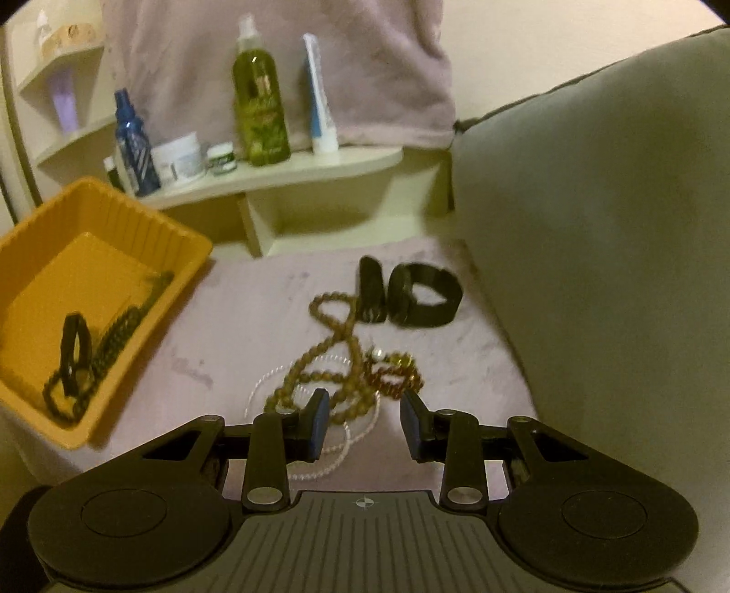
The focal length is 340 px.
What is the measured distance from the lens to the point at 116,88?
0.286 m

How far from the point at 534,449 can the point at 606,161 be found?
0.157 m

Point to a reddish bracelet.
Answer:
(395,374)

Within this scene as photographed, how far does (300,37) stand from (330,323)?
1.013 feet

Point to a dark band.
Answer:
(73, 356)

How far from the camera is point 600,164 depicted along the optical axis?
13.7 centimetres

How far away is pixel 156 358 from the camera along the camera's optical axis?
0.259m

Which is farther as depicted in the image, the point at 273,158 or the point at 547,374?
the point at 273,158

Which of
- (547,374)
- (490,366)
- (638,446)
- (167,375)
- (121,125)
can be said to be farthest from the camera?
(121,125)

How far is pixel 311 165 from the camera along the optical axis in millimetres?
311

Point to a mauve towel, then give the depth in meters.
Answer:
[256, 314], 0.292 meters

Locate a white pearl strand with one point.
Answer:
[347,442]

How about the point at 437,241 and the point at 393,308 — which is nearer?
the point at 393,308

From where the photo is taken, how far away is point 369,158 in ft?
1.017

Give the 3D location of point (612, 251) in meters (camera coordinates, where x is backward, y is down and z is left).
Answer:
(-0.136, -0.031, -0.126)

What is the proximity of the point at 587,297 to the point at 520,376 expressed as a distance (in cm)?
7.8

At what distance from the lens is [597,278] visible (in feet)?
0.482

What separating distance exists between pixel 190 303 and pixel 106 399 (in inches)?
5.74

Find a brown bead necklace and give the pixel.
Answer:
(329, 360)

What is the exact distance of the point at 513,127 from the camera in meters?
0.214

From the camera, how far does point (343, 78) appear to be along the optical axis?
1.001 feet

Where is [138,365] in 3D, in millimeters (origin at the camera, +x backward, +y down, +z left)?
(-255, 47, 203)
